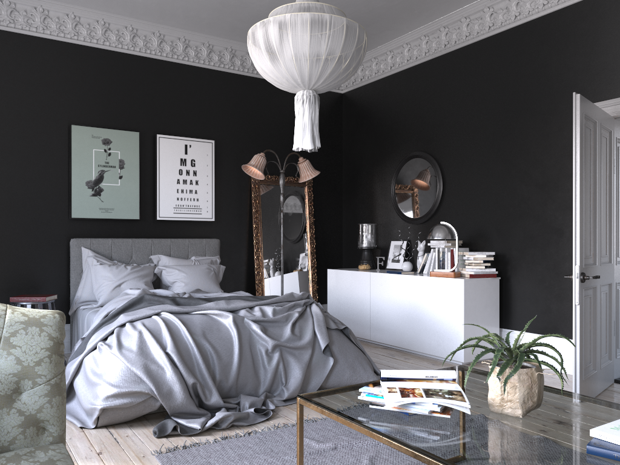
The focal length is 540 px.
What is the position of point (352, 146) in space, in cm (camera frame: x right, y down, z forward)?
(64, -143, 799)

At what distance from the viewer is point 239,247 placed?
726cm

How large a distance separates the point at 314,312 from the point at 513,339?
233 cm

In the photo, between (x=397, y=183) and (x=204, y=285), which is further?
(x=397, y=183)

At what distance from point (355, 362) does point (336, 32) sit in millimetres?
2708

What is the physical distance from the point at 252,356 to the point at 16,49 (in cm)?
434

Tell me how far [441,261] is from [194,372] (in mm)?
3224

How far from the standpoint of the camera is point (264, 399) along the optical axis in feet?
13.2

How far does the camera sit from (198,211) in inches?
271

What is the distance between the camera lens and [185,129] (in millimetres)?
6843

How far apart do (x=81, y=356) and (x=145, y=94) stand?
372 centimetres

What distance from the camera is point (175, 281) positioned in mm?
6063

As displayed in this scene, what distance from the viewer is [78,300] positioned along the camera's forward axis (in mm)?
5815

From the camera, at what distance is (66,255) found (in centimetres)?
608

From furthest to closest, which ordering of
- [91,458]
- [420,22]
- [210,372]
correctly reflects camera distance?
1. [420,22]
2. [210,372]
3. [91,458]

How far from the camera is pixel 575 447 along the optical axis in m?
1.81

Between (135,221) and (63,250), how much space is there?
877 millimetres

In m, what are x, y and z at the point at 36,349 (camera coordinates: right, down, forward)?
(-1.15, 0.45, 2.25)

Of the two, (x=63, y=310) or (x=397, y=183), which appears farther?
(x=397, y=183)

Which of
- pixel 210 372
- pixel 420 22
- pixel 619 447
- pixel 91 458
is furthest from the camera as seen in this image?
pixel 420 22

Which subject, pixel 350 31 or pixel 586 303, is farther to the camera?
pixel 586 303

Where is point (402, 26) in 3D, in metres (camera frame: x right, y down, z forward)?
(1.15, -2.67, 6.61)

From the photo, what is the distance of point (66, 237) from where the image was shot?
20.0 feet
